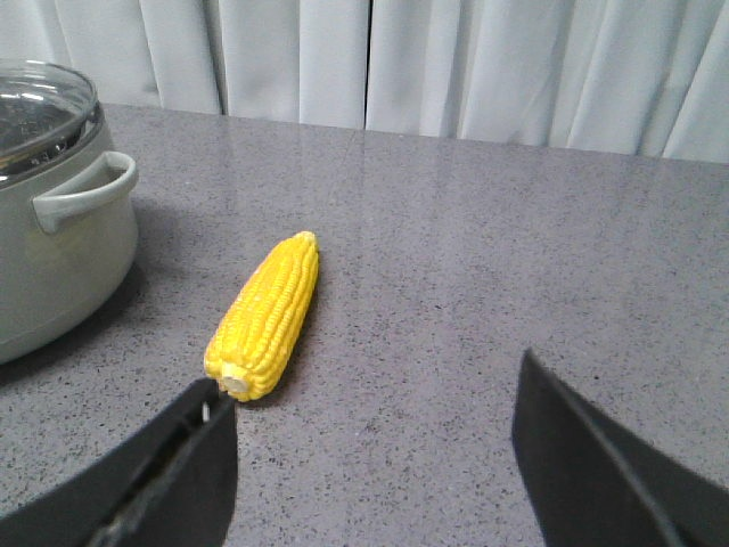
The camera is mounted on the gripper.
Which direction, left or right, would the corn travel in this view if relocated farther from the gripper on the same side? left
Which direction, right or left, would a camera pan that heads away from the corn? right
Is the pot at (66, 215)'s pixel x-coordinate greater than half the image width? no
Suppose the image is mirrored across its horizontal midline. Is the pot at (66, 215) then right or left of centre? left
